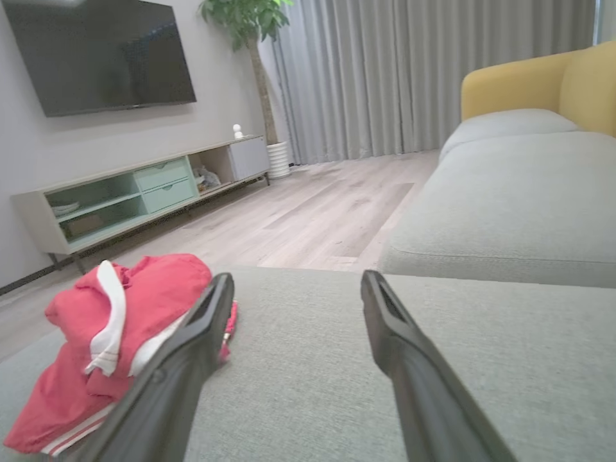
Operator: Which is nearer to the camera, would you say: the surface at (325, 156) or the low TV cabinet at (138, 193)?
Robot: the low TV cabinet at (138, 193)
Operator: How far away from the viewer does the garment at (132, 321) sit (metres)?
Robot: 0.257 metres
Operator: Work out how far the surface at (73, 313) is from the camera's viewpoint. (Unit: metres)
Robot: 0.252 metres
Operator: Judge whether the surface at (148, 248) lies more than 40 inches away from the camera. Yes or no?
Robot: yes
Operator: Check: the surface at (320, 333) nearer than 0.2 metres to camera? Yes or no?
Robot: no
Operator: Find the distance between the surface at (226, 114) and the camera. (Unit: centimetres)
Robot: 311.9 centimetres
